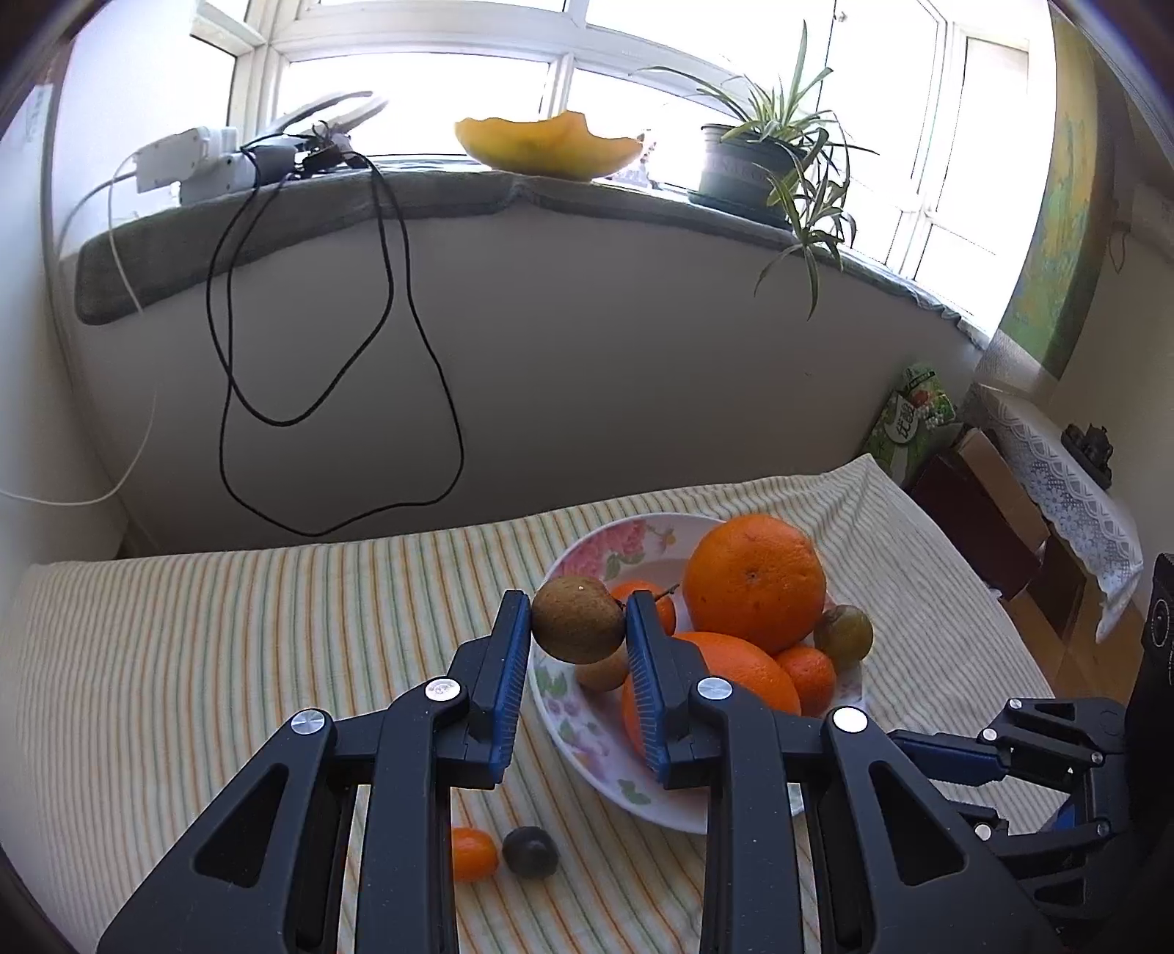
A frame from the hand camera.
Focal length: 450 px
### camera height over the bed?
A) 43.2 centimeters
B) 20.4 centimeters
B

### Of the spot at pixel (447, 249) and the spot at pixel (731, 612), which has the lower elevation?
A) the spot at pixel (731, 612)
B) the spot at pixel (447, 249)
A

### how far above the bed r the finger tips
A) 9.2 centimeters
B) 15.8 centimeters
A

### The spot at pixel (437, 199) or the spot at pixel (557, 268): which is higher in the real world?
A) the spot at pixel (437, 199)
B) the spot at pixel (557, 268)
A

